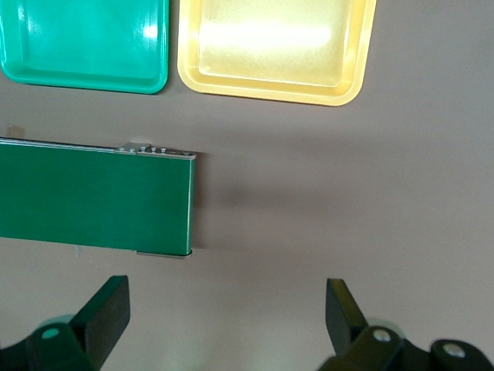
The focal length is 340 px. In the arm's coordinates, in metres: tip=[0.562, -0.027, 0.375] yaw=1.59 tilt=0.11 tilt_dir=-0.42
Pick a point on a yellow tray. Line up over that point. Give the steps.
Yellow tray: at (274, 25)
Spot straight below the gripper: (255, 149)
Error right in the picture ~ 0.030 m
Error up in the picture ~ 0.184 m
Picture right, in the arm's axes = (cos(yaw), sin(yaw)) = (cos(1.59), sin(1.59)) = (-0.019, 1.000)
Picture up, in the arm's axes = (-sin(yaw), cos(yaw)) = (-1.000, -0.019)
Move = error right * picture right + error up * picture up = 0.030 * (-0.019, 1.000) + 0.184 * (-1.000, -0.019) = (-0.185, 0.027) m
New position = tip + move = (0.562, -0.027) + (-0.185, 0.027) = (0.377, 0.000) m
Length of the move = sqrt((-0.185)**2 + 0.027**2) = 0.187 m
Lined up before moving (within 0.02 m)? 0.187 >= 0.02, so no
